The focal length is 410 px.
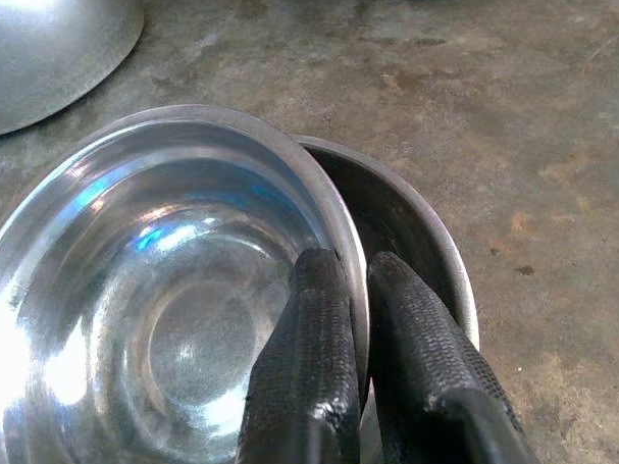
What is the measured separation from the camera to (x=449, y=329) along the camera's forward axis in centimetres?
6.7

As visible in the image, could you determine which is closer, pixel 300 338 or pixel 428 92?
pixel 300 338

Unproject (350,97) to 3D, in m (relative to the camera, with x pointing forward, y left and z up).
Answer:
(0.224, -0.022, 0.073)

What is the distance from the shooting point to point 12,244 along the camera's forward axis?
0.14 meters

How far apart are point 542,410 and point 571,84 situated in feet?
0.49

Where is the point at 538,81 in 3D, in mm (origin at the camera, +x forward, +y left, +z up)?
(198, -111, 73)

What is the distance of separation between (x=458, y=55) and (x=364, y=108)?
6.0cm

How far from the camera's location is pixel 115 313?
0.515 ft

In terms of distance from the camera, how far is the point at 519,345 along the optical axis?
138mm

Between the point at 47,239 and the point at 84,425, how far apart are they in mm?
65

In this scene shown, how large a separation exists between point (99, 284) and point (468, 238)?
0.14m

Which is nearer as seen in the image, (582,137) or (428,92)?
(582,137)

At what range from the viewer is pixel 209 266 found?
157mm

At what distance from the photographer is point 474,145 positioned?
18.7 cm

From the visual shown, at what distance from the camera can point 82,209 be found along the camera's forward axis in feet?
0.49

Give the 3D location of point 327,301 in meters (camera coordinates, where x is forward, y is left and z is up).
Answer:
(0.072, -0.003, -0.012)

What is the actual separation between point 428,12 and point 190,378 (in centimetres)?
23.8

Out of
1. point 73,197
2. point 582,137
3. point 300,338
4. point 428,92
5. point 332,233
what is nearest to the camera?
point 300,338

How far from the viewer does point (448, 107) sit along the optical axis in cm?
20.3

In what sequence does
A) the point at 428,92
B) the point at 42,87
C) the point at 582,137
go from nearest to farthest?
1. the point at 582,137
2. the point at 428,92
3. the point at 42,87

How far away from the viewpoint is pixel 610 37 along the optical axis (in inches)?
7.93

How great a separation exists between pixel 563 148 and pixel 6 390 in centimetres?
22.7

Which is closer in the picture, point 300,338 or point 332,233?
point 300,338
